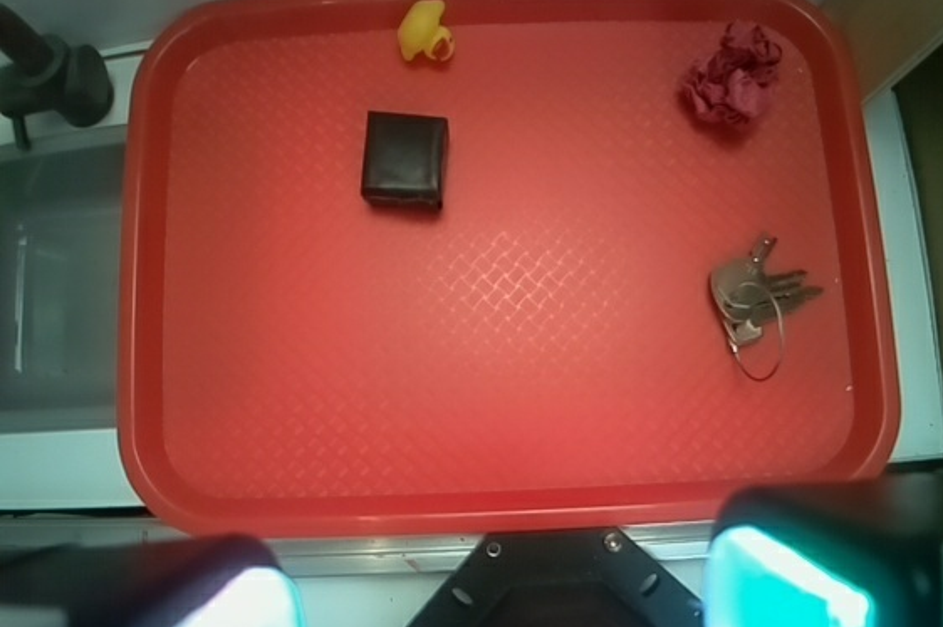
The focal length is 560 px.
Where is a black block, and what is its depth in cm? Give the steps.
Pixel: (405, 155)
Opposite edges: (400, 205), (409, 114)
Size in pixels = √((409 - 400)² + (205 - 114)²) = 91 px
True size ≈ 4.8 cm
Distance from the camera = focal length × true size / size in pixels = 560 × 4.8 / 91 = 29.5 cm
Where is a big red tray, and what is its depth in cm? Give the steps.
Pixel: (505, 418)
Opposite edges: (121, 271), (880, 240)
Size in pixels = √((880 - 121)² + (271 - 240)²) = 760 px
True size ≈ 41.2 cm
Distance from the camera = focal length × true size / size in pixels = 560 × 41.2 / 760 = 30.4 cm
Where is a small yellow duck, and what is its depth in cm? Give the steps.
Pixel: (423, 32)
Opposite edges: (417, 0), (430, 61)
Size in pixels = √((430 - 417)² + (61 - 0)²) = 62 px
True size ≈ 3.3 cm
Distance from the camera = focal length × true size / size in pixels = 560 × 3.3 / 62 = 29.8 cm
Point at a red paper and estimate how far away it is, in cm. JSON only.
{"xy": [734, 76], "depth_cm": 27.5}
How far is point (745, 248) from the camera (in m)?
0.304
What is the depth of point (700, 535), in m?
0.293
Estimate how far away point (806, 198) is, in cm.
30.6
